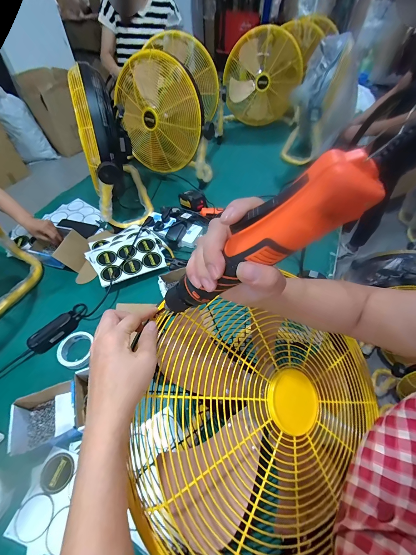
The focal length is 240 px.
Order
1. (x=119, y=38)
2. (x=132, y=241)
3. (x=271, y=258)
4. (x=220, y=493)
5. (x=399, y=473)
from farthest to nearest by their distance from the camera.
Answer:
(x=119, y=38), (x=132, y=241), (x=220, y=493), (x=399, y=473), (x=271, y=258)

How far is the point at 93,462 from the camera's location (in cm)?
19.8

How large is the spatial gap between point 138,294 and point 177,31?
1.224 meters

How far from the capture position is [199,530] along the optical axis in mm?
288

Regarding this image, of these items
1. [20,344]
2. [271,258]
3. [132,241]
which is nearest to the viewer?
[271,258]

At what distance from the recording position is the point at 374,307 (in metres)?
0.314

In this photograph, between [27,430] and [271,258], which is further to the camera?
[27,430]

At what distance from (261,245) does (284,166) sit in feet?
3.948

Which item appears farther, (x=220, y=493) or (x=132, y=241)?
(x=132, y=241)

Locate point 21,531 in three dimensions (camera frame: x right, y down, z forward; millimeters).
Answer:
(-361, 491, 464)

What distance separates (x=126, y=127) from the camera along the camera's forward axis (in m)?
1.101

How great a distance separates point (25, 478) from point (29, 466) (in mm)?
22

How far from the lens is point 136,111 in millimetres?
1005

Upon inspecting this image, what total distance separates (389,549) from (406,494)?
4.5 cm

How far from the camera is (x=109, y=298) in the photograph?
77.6cm

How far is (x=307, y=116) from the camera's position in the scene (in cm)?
107.6

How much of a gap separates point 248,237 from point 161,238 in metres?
0.743

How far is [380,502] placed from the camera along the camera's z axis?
21.9 centimetres

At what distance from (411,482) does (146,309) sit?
677 mm

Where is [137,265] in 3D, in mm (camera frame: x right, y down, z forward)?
(-244, -40, 824)

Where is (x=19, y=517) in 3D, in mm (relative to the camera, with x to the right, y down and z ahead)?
(-374, 475, 474)

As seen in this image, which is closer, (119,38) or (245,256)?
(245,256)

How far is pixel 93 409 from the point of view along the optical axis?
0.223 meters
